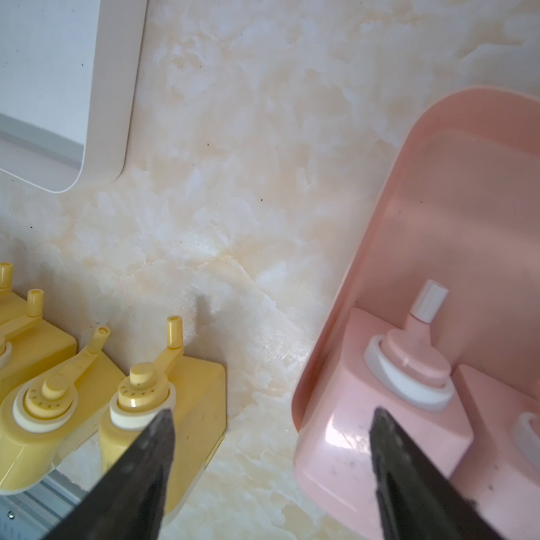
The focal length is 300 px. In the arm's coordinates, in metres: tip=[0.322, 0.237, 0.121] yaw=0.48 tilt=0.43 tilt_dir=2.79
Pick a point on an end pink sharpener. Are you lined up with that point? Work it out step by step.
End pink sharpener: at (388, 370)
Where the gripper would land: (314, 337)
Error right in the picture ≈ 0.035 m
Error up in the picture ≈ 0.007 m (measured parallel to the ground, though from here the point appears below the landing spot)
Picture right, in the arm's axes = (cos(yaw), sin(yaw)) = (cos(0.48), sin(0.48)) = (0.887, 0.462)
Picture up, in the arm's axes = (-sin(yaw), cos(yaw)) = (-0.462, 0.887)
Move = error right * picture right + error up * picture up = 0.035 * (0.887, 0.462) + 0.007 * (-0.462, 0.887) = (0.028, 0.022) m
New position = tip + move = (0.322, 0.237) + (0.028, 0.022) = (0.350, 0.259) m
Length of the move = sqrt(0.028^2 + 0.022^2) = 0.036 m
Lined up (within 0.02 m)? 0.036 >= 0.02, so no
